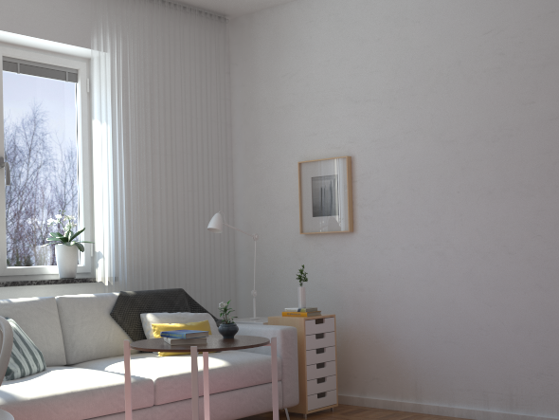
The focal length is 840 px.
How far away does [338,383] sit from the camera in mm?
5888

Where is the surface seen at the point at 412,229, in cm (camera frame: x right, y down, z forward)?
(87, 13, 555)

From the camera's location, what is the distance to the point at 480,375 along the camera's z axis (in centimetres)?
522

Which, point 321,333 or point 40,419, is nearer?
point 40,419

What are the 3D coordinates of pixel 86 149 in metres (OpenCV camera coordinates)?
(-1.33, -0.42, 5.74)

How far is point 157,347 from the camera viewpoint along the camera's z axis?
3.48 m

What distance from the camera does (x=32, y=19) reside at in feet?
17.1

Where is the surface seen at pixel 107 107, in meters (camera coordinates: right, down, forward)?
(-1.14, -0.67, 5.52)

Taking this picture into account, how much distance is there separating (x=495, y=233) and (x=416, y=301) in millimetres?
700

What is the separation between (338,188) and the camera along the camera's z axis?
19.3 feet

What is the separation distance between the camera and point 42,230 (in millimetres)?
5463

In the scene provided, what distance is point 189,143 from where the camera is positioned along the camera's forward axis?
6.10 m

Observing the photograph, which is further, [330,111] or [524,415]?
[330,111]

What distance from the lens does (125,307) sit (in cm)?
516

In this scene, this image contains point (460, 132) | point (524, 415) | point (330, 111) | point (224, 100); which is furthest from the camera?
point (224, 100)

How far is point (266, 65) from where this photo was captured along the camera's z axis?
251 inches

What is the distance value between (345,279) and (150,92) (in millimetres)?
1877

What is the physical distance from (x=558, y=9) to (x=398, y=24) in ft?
3.51

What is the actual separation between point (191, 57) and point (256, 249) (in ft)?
4.96

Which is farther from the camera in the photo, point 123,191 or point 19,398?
point 123,191

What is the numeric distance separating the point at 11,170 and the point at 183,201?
1.25 meters

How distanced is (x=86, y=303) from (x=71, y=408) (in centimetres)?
117

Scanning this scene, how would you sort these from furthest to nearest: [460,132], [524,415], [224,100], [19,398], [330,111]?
[224,100], [330,111], [460,132], [524,415], [19,398]
